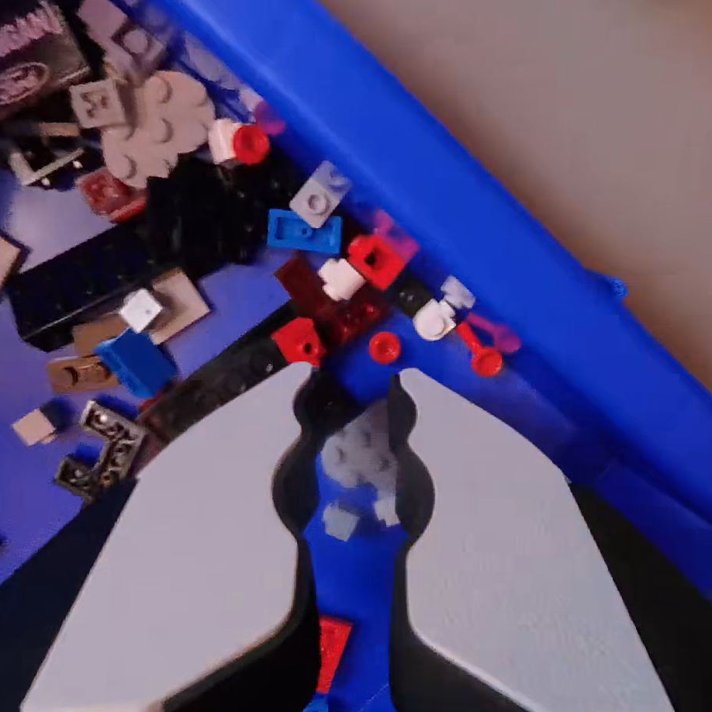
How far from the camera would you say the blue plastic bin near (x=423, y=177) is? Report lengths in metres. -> ~0.105 m
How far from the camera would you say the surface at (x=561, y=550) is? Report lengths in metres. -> ~0.080 m
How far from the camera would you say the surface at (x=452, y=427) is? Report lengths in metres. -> ~0.105 m
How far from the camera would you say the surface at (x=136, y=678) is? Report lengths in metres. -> ~0.062 m
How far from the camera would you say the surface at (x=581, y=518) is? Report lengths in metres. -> ~0.085 m
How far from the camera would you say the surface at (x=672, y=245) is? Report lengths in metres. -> ~0.160 m
